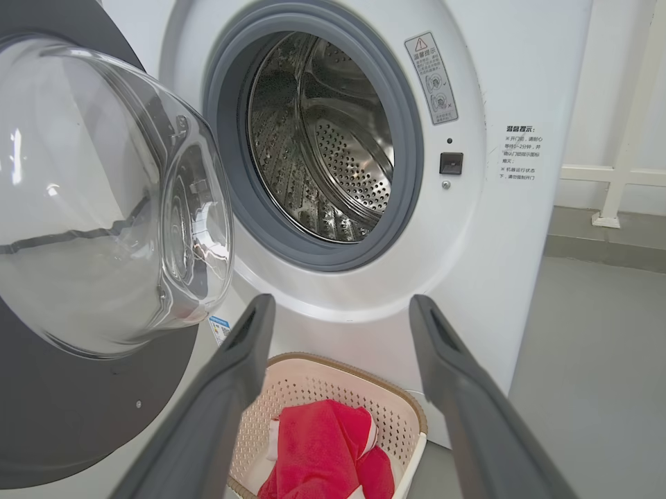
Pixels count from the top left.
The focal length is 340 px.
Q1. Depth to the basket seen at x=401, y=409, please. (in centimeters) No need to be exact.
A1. 48 cm

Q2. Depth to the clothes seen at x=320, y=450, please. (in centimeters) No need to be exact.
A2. 43 cm

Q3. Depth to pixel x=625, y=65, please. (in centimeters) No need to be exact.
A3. 85 cm

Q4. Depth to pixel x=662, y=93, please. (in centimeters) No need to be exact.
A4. 85 cm

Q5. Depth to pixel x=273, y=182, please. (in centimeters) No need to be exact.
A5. 61 cm

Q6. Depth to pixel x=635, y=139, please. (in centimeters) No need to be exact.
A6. 86 cm

